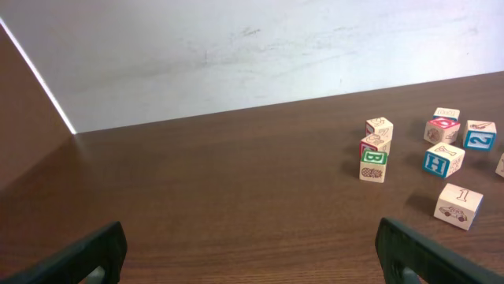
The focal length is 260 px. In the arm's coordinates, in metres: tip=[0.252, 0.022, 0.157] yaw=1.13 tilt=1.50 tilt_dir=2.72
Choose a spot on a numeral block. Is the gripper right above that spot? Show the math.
Numeral block: pixel (480, 131)
Spot straight below the gripper: below the image
Offset right in the image ≈ 0.293 m
Offset up in the image ≈ 0.244 m
Image right, in the arm's axes = (cos(yaw), sin(yaw)) = (cos(1.13), sin(1.13)) = (0.427, 0.904)
Image up, in the arm's axes = (-sin(yaw), cos(yaw)) = (-0.904, 0.427)
Move = offset right · image right + offset up · image up = 0.293 · (0.427, 0.904) + 0.244 · (-0.904, 0.427) = (-0.095, 0.369) m
Goal = tip + move = (0.252, 0.022) + (-0.095, 0.369) = (0.157, 0.391) m
Distance to move = √((-0.095)² + 0.369²) = 0.381 m
Lined up (within 0.02 m)? 0.381 ≥ 0.02, so no
